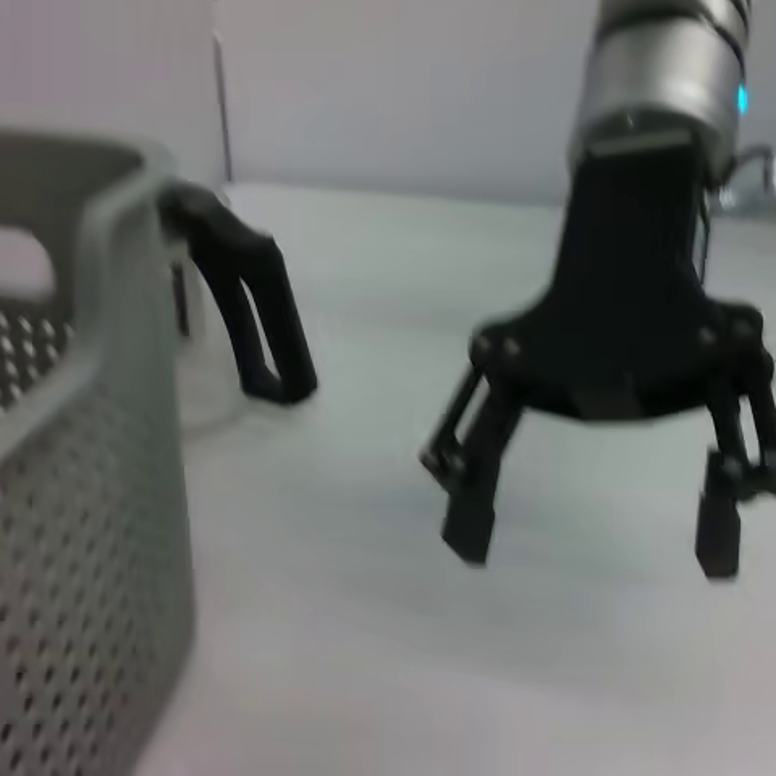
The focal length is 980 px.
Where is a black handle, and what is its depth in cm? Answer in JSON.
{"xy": [236, 257], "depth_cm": 47.0}
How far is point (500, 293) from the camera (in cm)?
68.1
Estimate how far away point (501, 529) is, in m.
0.448
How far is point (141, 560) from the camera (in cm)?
31.5
